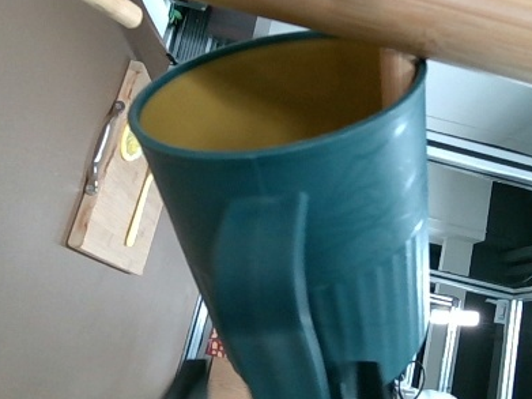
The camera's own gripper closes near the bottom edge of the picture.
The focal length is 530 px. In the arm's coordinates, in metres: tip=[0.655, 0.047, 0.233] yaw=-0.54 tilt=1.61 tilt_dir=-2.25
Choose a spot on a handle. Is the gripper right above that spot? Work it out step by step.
Handle: at (261, 316)
Going straight down, the gripper lands: left of the image
Offset right in the image ≈ 0.043 m
Offset up in the image ≈ 0.040 m
Image right, in the arm's axes = (cos(yaw), sin(yaw)) = (cos(-0.54), sin(-0.54)) = (0.858, -0.514)
Image up, in the arm's axes = (-sin(yaw), cos(yaw)) = (0.514, 0.858)
Move = offset right × image right + offset up × image up = 0.043 × (0.858, -0.514) + 0.040 × (0.514, 0.858) = (0.057, 0.012) m
Goal = tip + move = (0.655, 0.047) + (0.057, 0.012) = (0.712, 0.059) m
Length of the move = √(0.057² + 0.012²) = 0.058 m
Lined up (within 0.02 m)? 0.058 ≥ 0.02, so no
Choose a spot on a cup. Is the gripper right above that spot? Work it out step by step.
Cup: at (291, 180)
Going straight down, the gripper lands: left of the image
Offset right in the image ≈ 0.072 m
Offset up in the image ≈ 0.035 m
Image right, in the arm's axes = (cos(yaw), sin(yaw)) = (cos(-0.54), sin(-0.54)) = (0.858, -0.514)
Image up, in the arm's axes = (-sin(yaw), cos(yaw)) = (0.514, 0.858)
Move = offset right × image right + offset up × image up = 0.072 × (0.858, -0.514) + 0.035 × (0.514, 0.858) = (0.080, -0.007) m
Goal = tip + move = (0.655, 0.047) + (0.080, -0.007) = (0.735, 0.040) m
Length of the move = √(0.080² + (-0.007)²) = 0.080 m
Lined up (within 0.02 m)? 0.080 ≥ 0.02, so no
